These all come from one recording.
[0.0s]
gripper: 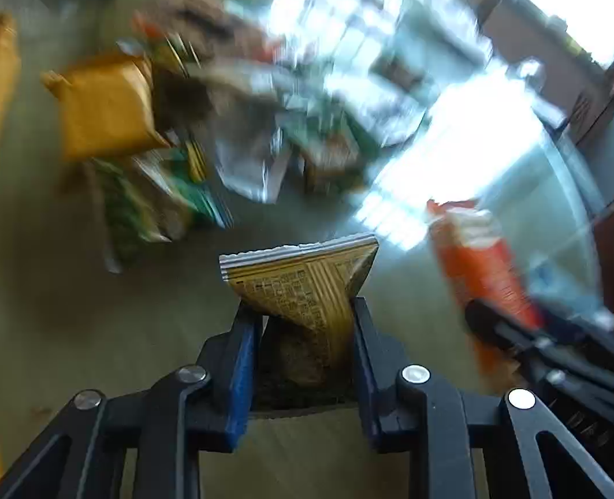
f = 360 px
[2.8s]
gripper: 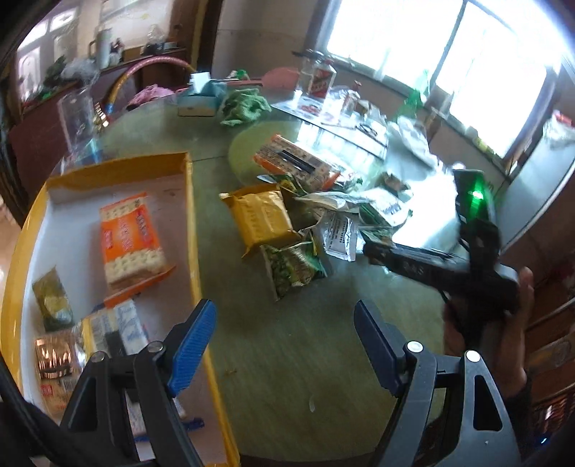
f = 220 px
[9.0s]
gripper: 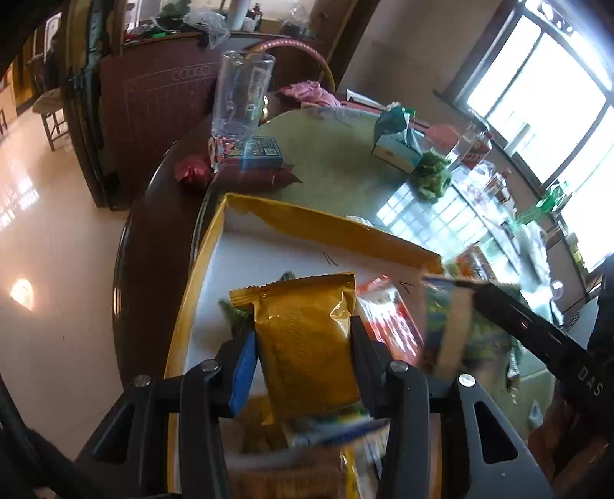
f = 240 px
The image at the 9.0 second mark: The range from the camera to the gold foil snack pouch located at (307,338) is 10 centimeters.
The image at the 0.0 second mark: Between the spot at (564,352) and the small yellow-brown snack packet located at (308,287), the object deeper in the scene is the spot at (564,352).
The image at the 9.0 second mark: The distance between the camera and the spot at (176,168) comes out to 27 centimeters.
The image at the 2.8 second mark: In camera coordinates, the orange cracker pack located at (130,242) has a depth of 17 centimeters.
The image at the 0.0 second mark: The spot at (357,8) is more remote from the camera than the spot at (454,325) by 18 centimeters.
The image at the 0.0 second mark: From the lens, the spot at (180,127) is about 17 centimeters away.
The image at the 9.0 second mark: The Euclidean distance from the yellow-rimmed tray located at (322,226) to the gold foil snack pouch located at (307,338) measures 13 centimeters.
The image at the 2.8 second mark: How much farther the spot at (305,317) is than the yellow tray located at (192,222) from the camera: 5 centimeters.
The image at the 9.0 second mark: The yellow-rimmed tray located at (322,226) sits 21 centimeters from the camera.
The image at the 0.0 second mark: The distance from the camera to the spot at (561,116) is 57 centimeters.
